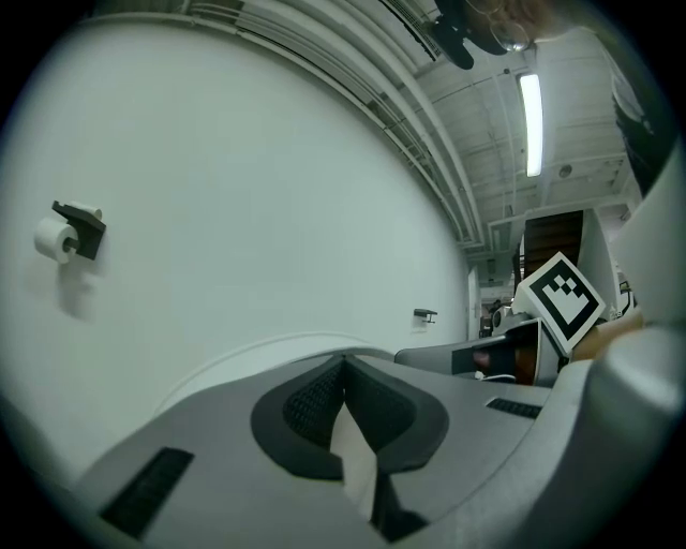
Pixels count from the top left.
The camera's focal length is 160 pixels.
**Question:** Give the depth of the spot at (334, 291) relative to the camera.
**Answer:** 25.8 in

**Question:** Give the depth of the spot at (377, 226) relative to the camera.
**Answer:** 36.0 in

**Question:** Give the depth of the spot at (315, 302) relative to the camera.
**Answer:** 23.2 in

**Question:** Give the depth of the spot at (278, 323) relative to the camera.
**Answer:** 19.2 in

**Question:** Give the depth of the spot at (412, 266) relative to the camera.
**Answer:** 46.0 in

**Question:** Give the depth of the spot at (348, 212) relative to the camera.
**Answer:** 29.9 in

